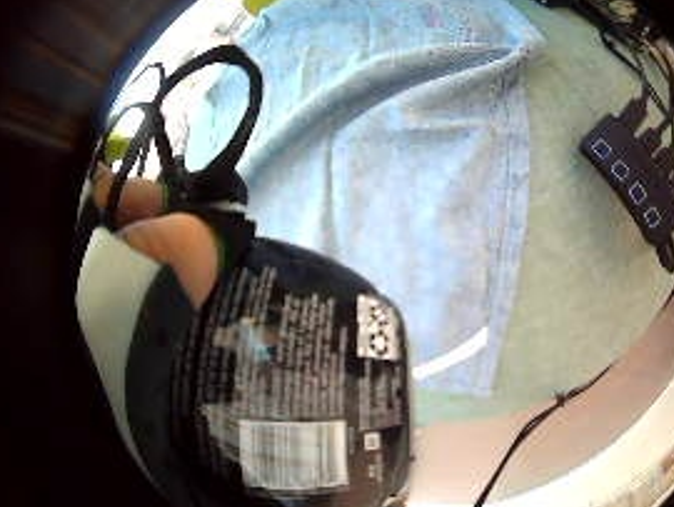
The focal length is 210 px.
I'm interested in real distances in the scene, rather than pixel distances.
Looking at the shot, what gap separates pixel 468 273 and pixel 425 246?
1.36 inches

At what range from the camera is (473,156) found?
9.6 centimetres

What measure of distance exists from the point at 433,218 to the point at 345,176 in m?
0.072

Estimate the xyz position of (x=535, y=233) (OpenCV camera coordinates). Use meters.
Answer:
(0.125, -0.013, 0.086)

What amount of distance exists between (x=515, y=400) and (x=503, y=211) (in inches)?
7.31

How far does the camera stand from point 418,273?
5.26 inches

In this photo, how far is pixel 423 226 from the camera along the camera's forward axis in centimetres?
12.5

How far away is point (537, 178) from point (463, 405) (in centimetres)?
21.5

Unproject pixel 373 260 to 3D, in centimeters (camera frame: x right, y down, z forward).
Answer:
(2.7, 0.6, 15.3)

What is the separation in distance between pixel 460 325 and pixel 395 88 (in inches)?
7.02

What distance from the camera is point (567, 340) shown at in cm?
7.5

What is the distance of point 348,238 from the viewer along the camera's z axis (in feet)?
0.527

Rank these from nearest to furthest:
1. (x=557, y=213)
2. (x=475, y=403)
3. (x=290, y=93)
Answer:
(x=557, y=213) → (x=475, y=403) → (x=290, y=93)

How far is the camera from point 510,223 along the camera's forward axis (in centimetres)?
9.4

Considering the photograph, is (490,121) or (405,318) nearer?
(490,121)

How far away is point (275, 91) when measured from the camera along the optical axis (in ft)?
0.599

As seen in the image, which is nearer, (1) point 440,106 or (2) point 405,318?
(1) point 440,106

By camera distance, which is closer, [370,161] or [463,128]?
[463,128]

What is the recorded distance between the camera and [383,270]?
15.0cm

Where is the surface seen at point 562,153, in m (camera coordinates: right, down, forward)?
(0.140, -0.069, 0.062)

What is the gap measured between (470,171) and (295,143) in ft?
0.474

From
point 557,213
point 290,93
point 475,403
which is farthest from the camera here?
point 290,93

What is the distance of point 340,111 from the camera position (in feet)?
0.437
